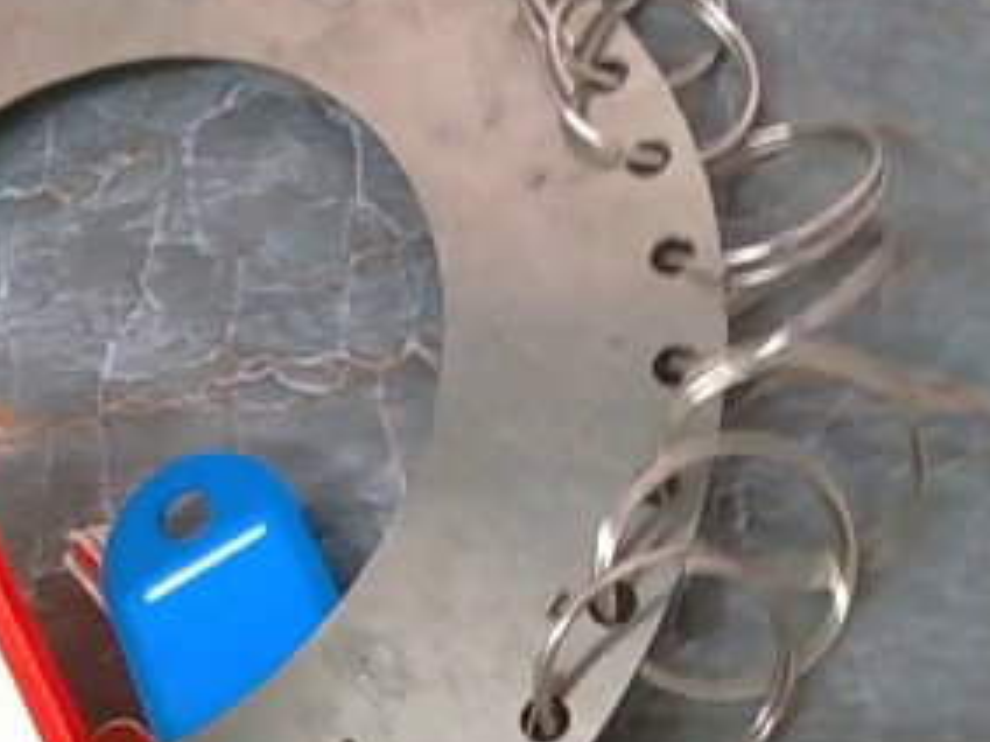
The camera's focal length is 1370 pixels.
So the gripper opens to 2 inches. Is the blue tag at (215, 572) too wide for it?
No.
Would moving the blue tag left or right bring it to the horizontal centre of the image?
Right.
